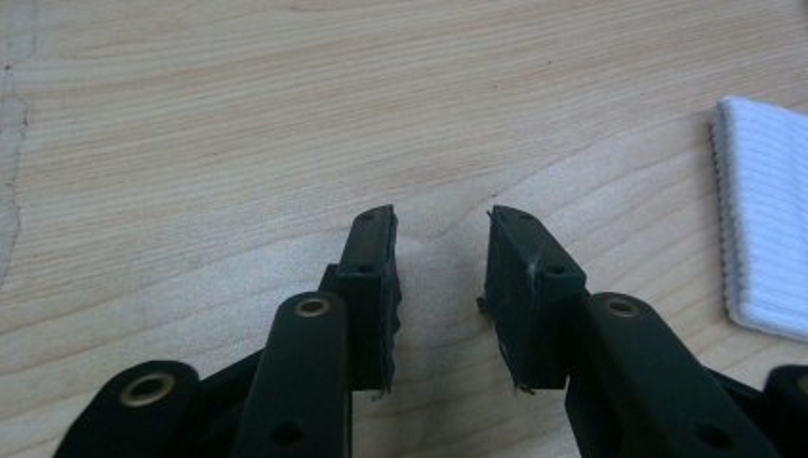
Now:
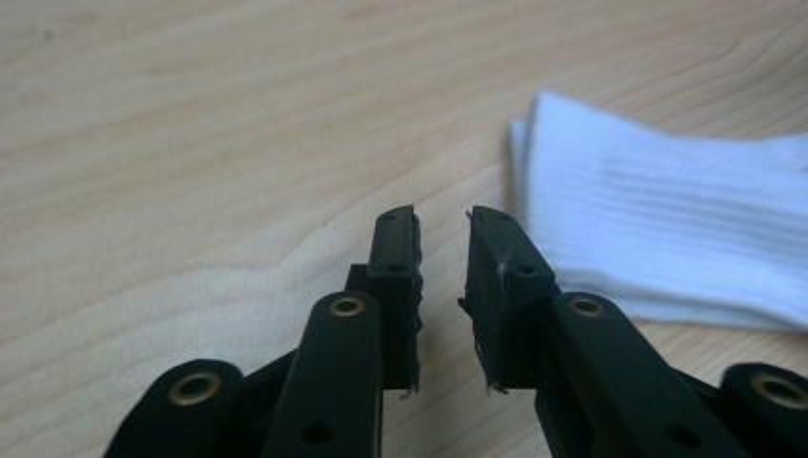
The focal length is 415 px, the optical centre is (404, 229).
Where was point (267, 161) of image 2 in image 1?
[423, 118]
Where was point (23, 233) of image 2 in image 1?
[162, 168]
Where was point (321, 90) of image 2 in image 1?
[480, 45]
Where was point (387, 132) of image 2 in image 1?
[559, 100]
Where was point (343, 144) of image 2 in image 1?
[509, 108]
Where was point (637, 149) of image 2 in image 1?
out of view
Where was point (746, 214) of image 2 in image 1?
out of view
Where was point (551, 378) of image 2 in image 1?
on the gripper
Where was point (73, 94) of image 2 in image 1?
[209, 24]
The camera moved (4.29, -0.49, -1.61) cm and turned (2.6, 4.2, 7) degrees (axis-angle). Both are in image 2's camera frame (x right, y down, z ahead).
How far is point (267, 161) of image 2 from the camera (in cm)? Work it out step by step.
In image 1: (423, 118)
Lens distortion: small
Without the rotation = (423, 118) rotated by (-2.6, -4.2, -7) degrees = (380, 138)
Disparity in x = 380 - 267 = 113 px
Pixels from centre = 380 - 404 = -24 px
Depth = (focal length * move right - pixels from centre * move ahead) / disparity = (415 * 4.29 - (-24) * (-1.61)) / 113 = (1780.35 - 38.64) / 113 = 1741.71 / 113 = 15.4 cm
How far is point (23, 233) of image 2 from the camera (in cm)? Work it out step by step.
In image 1: (162, 168)
Lens distortion: small
Without the rotation = (162, 168) rotated by (-2.6, -4.2, -7) degrees = (116, 218)
Disparity in x = 116 - 23 = 93 px
Pixels from centre = 116 - 404 = -288 px
Depth = (focal length * move right - pixels from centre * move ahead) / disparity = (415 * 4.29 - (-288) * (-1.61)) / 93 = (1780.35 - 463.68) / 93 = 1316.67 / 93 = 14.2 cm
